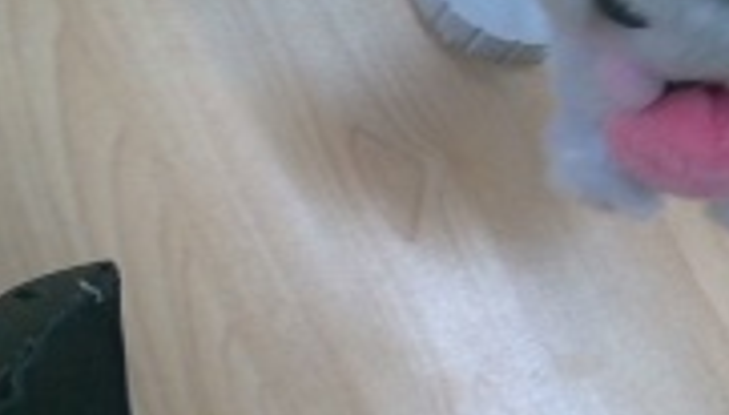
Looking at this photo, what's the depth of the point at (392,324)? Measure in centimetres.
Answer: approx. 21.7 cm
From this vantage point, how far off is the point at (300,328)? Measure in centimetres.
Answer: approx. 21.4 cm
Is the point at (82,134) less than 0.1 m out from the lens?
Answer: no
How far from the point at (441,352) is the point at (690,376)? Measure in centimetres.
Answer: approx. 6.8 cm
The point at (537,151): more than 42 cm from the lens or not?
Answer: no
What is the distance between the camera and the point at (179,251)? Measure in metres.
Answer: approx. 0.213 m
